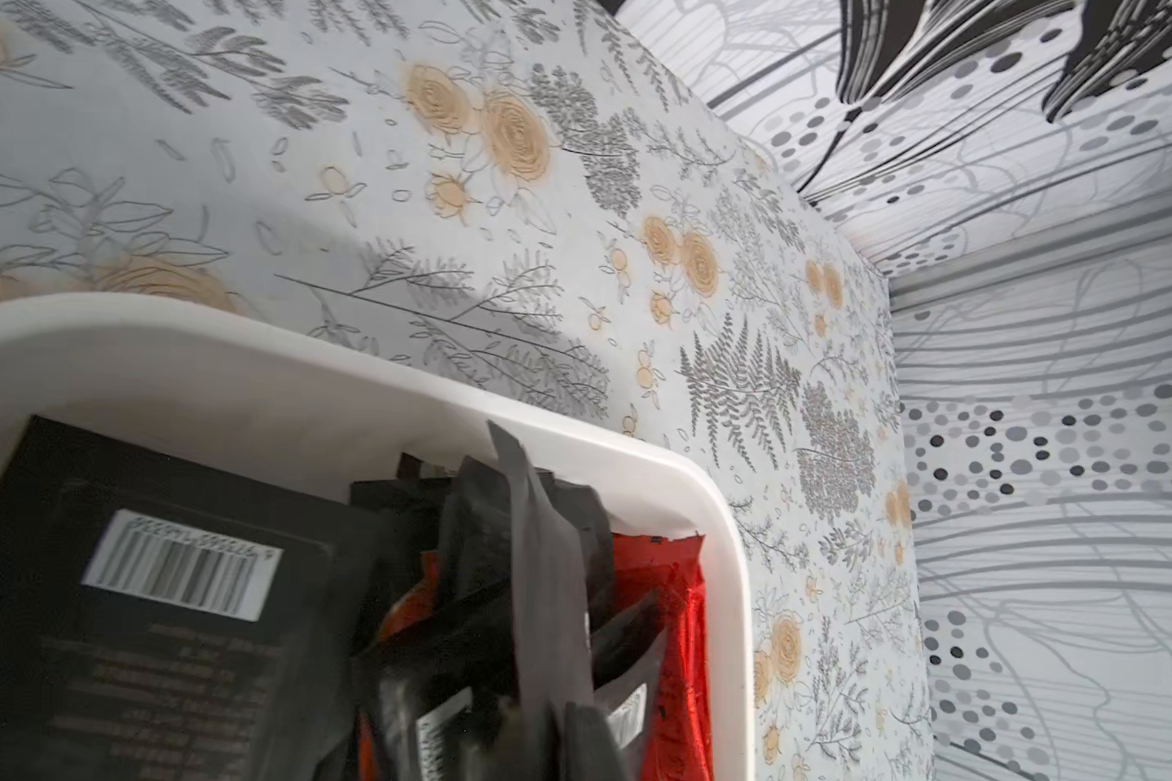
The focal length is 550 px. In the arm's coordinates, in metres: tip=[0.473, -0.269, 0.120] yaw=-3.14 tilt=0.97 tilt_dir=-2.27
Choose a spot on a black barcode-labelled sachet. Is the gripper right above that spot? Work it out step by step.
Black barcode-labelled sachet: at (169, 562)
Where the gripper would land: (420, 689)
Offset right in the image ≈ -0.046 m
Offset up in the image ≈ 0.027 m
Image right, in the arm's axes = (cos(yaw), sin(yaw)) = (cos(-3.14), sin(-3.14)) = (-1.000, -0.002)
Image up, in the arm's axes = (-sin(yaw), cos(yaw)) = (0.002, -1.000)
Move = offset right · image right + offset up · image up = -0.046 · (-1.000, -0.002) + 0.027 · (0.002, -1.000) = (0.046, -0.027) m
Goal = tip + move = (0.473, -0.269) + (0.046, -0.027) = (0.519, -0.296) m
Distance to move = √(0.046² + (-0.027)²) = 0.053 m
Lined up (within 0.02 m)? 0.053 ≥ 0.02, so no
